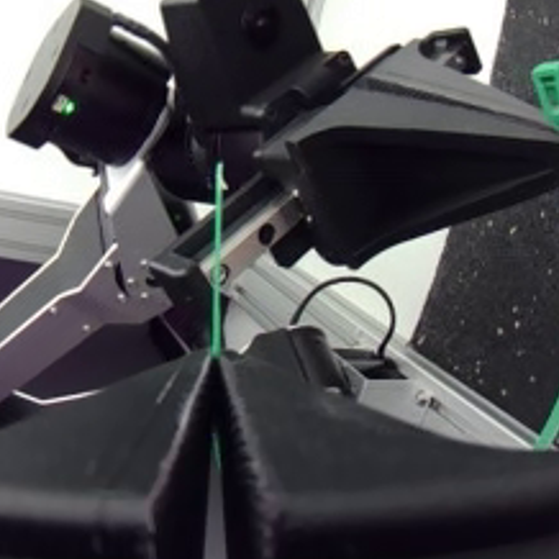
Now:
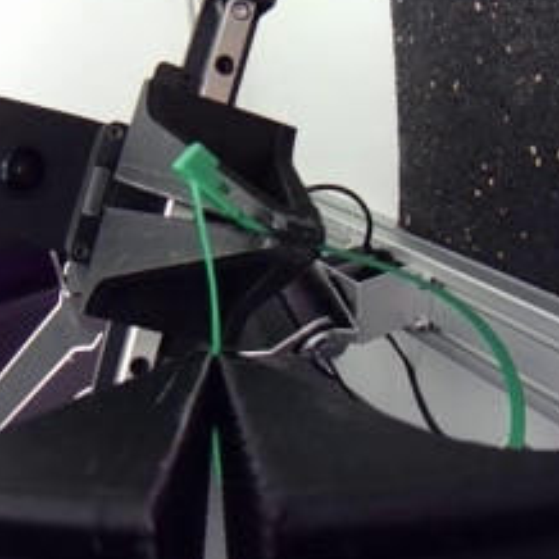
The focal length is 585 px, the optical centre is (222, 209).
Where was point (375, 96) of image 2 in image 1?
hidden
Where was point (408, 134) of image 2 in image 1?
[450, 262]
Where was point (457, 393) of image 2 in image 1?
hidden
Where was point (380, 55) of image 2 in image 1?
hidden
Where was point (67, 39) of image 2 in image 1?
hidden
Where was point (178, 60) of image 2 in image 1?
hidden
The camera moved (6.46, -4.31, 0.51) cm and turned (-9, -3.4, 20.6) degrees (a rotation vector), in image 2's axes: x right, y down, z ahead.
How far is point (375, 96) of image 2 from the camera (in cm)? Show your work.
Same point in image 1: hidden, so can't triangulate
Depth by eye ≈ 51.1 cm
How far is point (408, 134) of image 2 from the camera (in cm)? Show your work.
Same point in image 1: (450, 262)
Lens distortion: too large to triangulate
Depth by eye ≈ 46.3 cm
